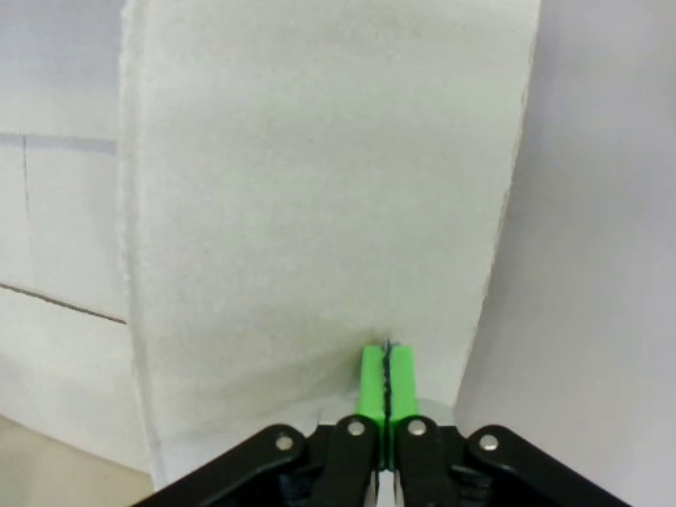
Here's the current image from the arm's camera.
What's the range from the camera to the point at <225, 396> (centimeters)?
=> 14.2 centimeters
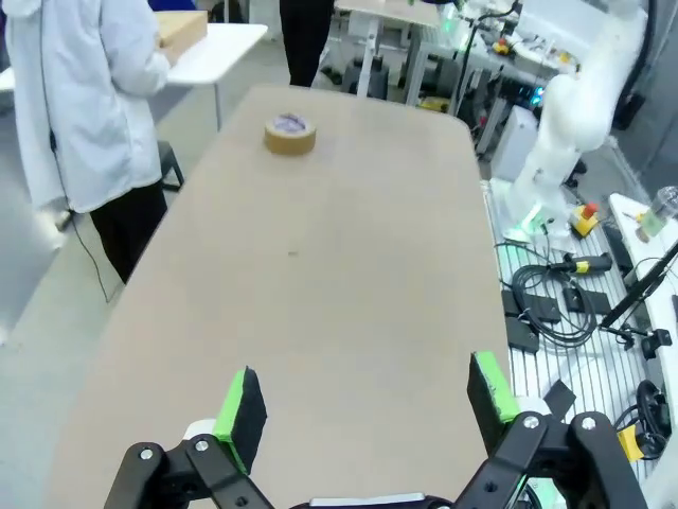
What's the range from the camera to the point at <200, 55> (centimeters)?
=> 112.0 centimeters
